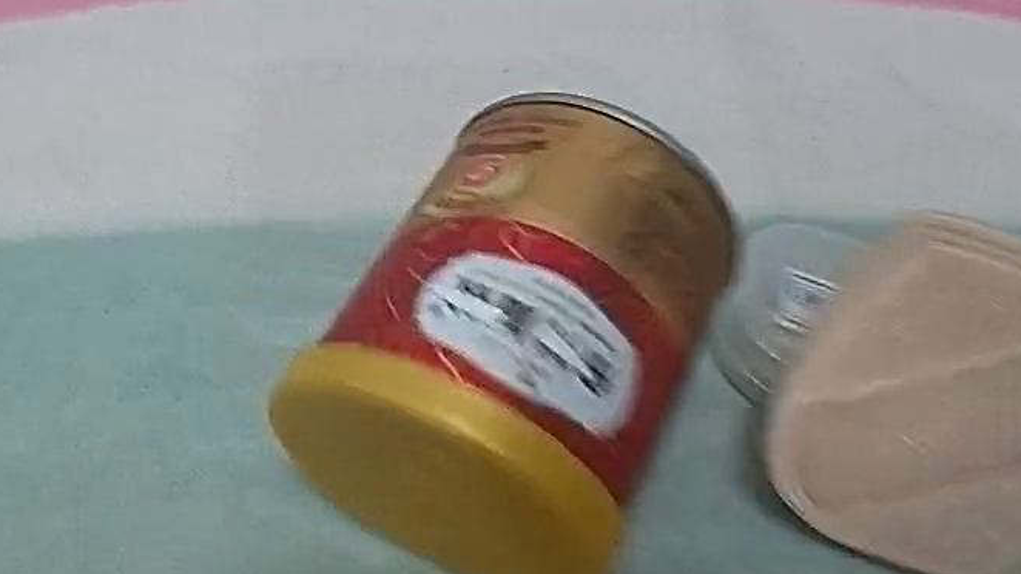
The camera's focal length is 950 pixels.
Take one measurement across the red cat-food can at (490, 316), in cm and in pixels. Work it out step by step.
Physical size ≈ 4.7 cm
Edge pixels: (375, 259), (669, 406)
Apparent size = √((669 - 375)² + (406 - 259)²) = 329 px
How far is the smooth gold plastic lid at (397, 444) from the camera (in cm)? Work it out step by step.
Physical size ≈ 5.2 cm
Edge pixels: (280, 382), (612, 559)
Apparent size = √((612 - 280)² + (559 - 382)²) = 376 px
Depth = focal length × physical size / apparent size = 950 × 5.2 / 376 = 13.1 cm
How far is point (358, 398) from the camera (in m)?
0.122
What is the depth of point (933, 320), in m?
0.132
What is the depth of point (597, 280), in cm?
12.8
